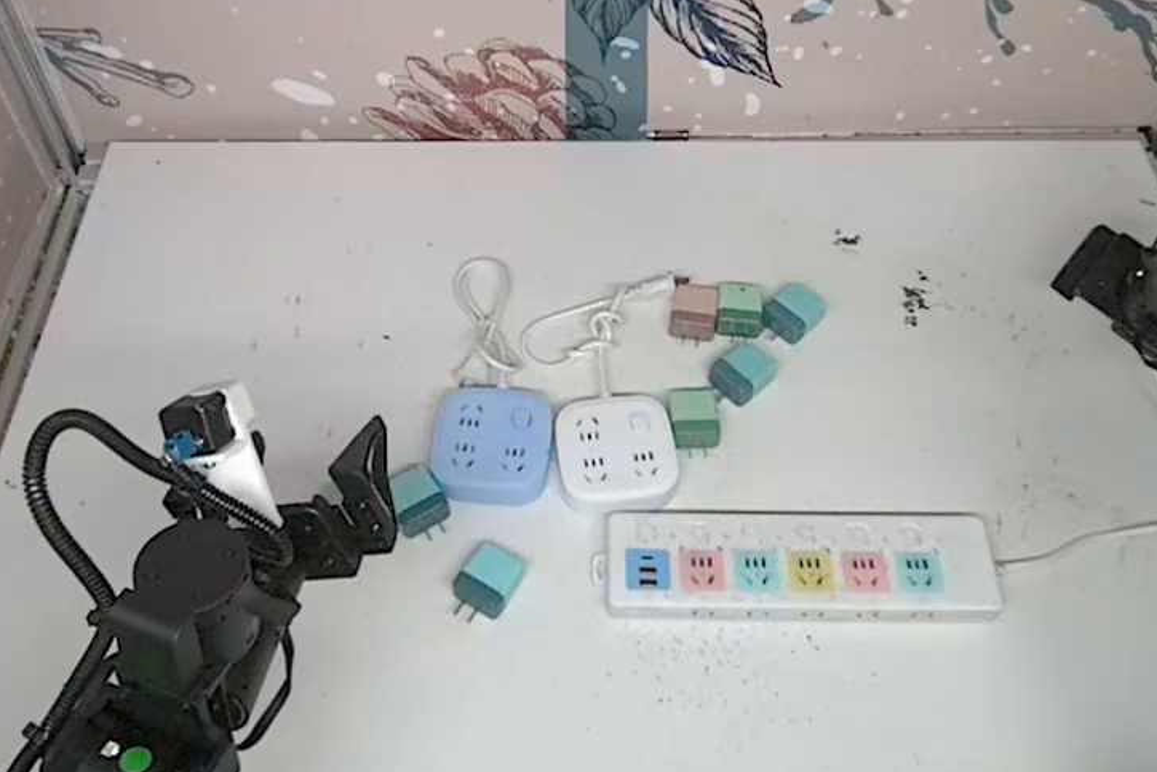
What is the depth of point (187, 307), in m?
1.108
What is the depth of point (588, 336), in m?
1.064
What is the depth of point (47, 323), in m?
1.106
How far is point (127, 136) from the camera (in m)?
1.261
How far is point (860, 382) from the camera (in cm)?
103.9
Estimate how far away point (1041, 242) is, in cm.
114.5
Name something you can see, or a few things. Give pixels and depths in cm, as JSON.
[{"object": "brown plug adapter", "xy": [694, 307], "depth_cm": 107.3}, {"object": "blue square power socket", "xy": [493, 445], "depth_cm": 97.0}]
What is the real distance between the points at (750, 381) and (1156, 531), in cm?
34.9
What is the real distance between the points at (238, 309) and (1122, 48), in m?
0.923
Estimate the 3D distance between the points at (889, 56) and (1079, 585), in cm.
55.3
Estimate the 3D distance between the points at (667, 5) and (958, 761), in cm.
71.3
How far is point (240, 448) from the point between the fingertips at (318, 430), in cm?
11.2
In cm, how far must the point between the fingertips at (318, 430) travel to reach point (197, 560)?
20.1
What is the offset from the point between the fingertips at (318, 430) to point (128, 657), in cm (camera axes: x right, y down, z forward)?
-5.3, 8.1, -20.7
